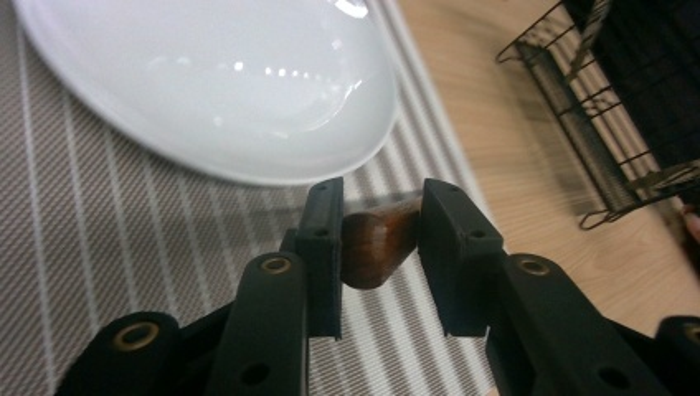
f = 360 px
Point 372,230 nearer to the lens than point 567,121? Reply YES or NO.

YES

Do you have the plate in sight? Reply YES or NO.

YES

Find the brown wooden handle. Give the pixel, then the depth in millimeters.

375,248, 90mm

